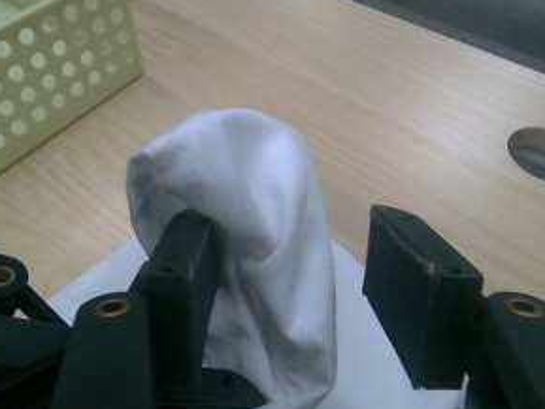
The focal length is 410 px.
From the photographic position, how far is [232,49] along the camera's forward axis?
1.097 feet

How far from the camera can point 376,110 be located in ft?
0.970

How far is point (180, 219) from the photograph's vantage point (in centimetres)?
8.8

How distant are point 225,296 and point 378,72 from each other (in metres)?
0.276

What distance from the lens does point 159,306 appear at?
6.9 centimetres

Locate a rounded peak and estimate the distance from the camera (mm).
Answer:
(251, 198), 84 mm

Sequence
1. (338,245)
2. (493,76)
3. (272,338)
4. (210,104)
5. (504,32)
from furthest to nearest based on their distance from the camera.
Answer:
(504,32) > (493,76) > (210,104) > (338,245) > (272,338)

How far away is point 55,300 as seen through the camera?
8.09 inches

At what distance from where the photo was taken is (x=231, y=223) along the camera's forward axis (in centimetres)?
8.4

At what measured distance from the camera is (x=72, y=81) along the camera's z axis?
0.261m

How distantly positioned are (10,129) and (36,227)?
6.4 centimetres

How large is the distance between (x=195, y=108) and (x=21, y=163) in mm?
120

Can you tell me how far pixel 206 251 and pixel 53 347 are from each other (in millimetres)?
32

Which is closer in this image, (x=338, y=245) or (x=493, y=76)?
(x=338, y=245)

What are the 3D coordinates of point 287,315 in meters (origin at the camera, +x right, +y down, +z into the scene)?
(0.004, 0.027, 0.099)

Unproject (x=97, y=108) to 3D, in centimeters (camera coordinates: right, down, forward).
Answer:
(-12.6, -6.9, 29.0)

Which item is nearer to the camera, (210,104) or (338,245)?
(338,245)

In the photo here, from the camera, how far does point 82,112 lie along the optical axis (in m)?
0.279
